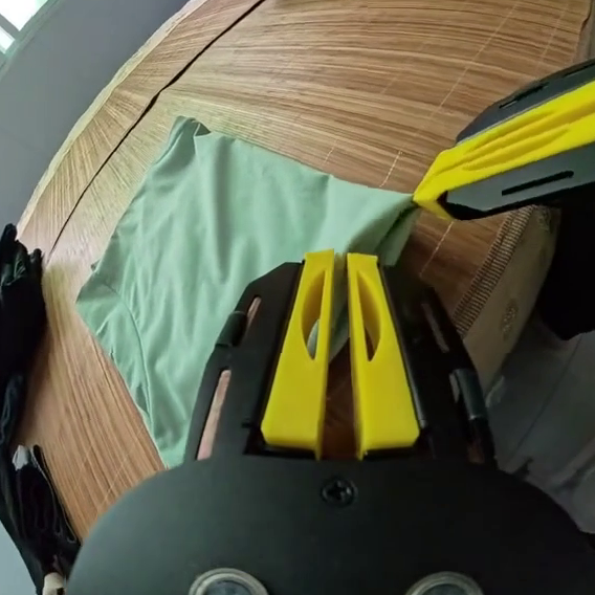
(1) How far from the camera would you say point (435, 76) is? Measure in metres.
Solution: 0.264
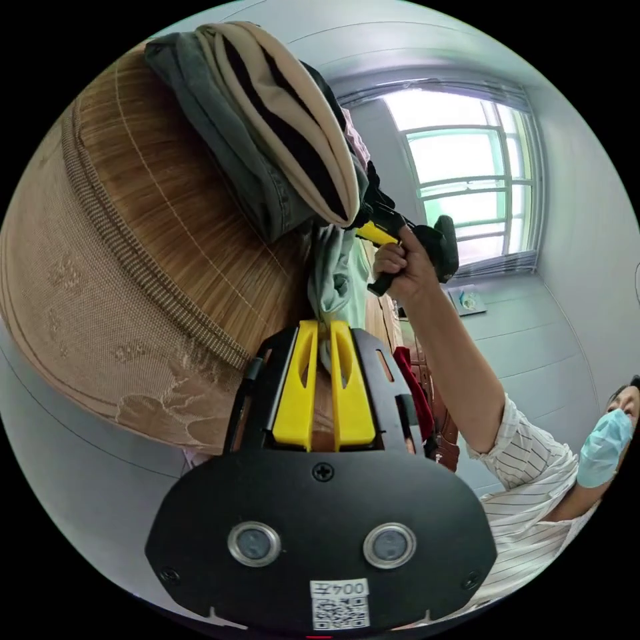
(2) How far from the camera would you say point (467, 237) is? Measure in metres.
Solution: 2.417
